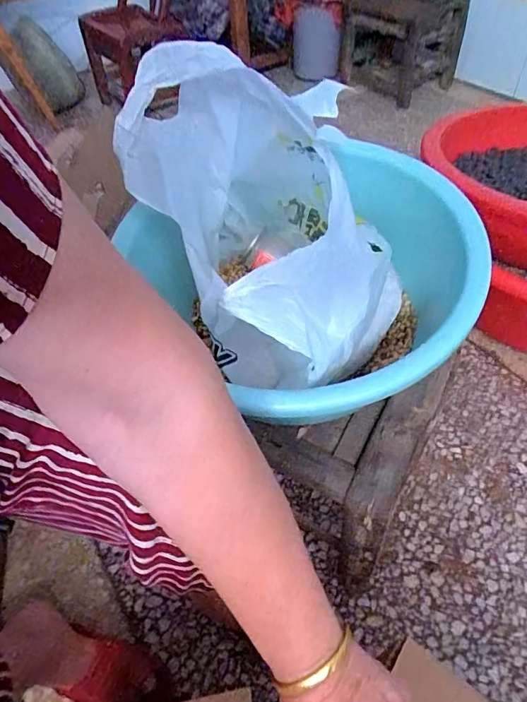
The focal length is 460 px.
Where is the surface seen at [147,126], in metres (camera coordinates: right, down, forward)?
(-0.116, -0.224, 0.457)

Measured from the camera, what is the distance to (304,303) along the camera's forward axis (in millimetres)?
394

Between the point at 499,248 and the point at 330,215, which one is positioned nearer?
the point at 330,215

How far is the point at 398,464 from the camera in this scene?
46.5 centimetres

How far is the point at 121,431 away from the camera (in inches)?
9.81

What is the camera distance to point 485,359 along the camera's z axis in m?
0.912

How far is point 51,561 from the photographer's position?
0.717 meters

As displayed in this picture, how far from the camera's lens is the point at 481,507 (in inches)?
28.48

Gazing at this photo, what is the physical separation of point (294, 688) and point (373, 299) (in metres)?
0.326

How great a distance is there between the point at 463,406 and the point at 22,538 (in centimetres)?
79.5

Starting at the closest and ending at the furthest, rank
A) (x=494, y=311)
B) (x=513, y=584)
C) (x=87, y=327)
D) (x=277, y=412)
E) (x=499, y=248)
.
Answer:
1. (x=87, y=327)
2. (x=277, y=412)
3. (x=513, y=584)
4. (x=499, y=248)
5. (x=494, y=311)

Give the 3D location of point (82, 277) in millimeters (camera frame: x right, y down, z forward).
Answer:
(-86, -35, 217)

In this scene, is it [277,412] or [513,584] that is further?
[513,584]

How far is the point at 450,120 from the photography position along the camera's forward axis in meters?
0.875

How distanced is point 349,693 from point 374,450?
0.222 meters

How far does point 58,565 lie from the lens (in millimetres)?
712

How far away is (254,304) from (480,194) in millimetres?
533

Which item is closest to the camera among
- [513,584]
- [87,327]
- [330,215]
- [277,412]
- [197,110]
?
[87,327]

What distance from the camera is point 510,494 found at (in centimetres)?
73.4

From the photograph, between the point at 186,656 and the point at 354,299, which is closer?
the point at 354,299

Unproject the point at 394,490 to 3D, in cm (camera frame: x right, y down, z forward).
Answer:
(12.9, 13.7, 44.8)

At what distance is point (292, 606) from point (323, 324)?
0.224 m

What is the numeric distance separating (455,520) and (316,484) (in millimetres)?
368
